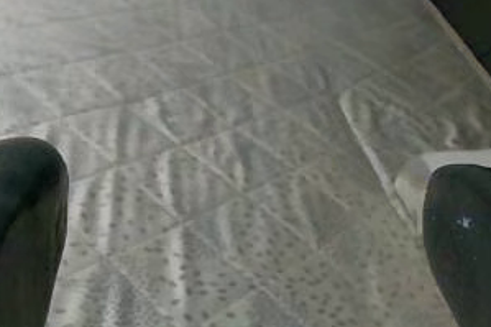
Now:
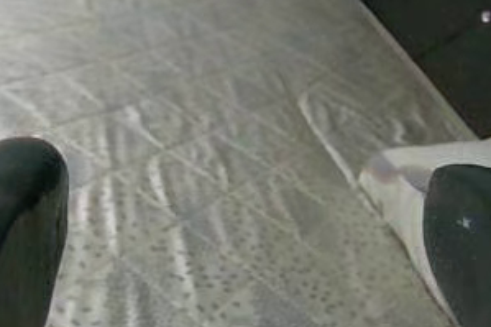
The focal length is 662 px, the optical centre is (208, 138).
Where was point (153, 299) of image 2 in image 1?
[137, 304]
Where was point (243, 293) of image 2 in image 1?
[240, 303]
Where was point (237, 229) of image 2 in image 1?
[245, 233]
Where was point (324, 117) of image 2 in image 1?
[366, 117]
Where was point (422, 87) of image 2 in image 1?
[485, 88]
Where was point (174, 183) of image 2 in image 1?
[184, 180]
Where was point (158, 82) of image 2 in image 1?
[185, 75]
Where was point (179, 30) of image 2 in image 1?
[217, 21]
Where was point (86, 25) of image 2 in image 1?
[117, 14]
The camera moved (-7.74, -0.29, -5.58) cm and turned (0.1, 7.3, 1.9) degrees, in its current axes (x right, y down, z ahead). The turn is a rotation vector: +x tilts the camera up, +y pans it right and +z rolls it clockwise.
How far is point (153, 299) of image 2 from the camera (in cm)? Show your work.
Match in image 1: (137, 304)
Lens distortion: small
Without the rotation = (137, 304) rotated by (-0.1, -7.3, -1.9) degrees = (56, 313)
Parallax in x = 56 - 153 = -97 px
Pixels from centre = 56 - 208 = -152 px
Depth = (focal length · move right - pixels from centre · move ahead) / parallax = (662 · (-7.74) - (-152) · (-5.58)) / (-97) = (-5123.88 - 848.16) / (-97) = -5972.04 / (-97) = 61.6 cm
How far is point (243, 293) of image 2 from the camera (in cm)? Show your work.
Match in image 1: (240, 303)
Lens distortion: small
Without the rotation = (240, 303) rotated by (-0.1, -7.3, -1.9) degrees = (161, 305)
Parallax in x = 161 - 243 = -82 px
Pixels from centre = 161 - 208 = -47 px
Depth = (focal length · move right - pixels from centre · move ahead) / parallax = (662 · (-7.74) - (-47) · (-5.58)) / (-82) = (-5123.88 - 262.26) / (-82) = -5386.14 / (-82) = 65.7 cm
